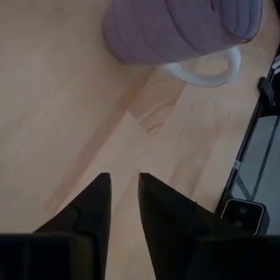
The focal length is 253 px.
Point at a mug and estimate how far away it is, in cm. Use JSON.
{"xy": [180, 27], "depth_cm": 18.3}
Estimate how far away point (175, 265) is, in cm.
6.6
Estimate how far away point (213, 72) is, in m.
0.345
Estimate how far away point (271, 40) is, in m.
0.478
